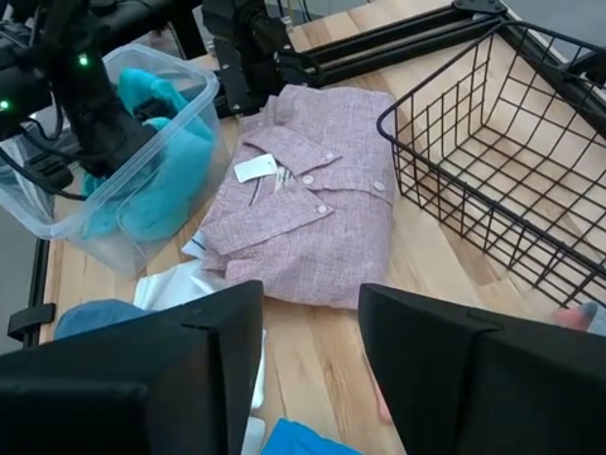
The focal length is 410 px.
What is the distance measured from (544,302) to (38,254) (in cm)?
62.1

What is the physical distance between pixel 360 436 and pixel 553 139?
0.423 m

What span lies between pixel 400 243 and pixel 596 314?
189 mm

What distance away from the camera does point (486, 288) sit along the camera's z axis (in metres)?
0.436

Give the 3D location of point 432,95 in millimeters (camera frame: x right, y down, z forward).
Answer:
(182, -187, 595)

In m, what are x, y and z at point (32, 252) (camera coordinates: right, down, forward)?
(-1.140, 0.104, 1.632)

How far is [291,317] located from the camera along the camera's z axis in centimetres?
44.6

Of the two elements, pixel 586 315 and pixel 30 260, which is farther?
pixel 30 260

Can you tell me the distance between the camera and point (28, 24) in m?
0.347

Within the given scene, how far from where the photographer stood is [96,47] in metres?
0.396

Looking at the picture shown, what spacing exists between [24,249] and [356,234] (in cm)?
173.5

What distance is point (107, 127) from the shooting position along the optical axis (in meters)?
0.425

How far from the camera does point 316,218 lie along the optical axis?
17.52 inches

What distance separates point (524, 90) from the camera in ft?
1.895

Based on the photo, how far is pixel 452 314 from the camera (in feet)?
0.242

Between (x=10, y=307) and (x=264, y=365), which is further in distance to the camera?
(x=10, y=307)

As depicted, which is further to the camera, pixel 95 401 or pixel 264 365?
pixel 264 365
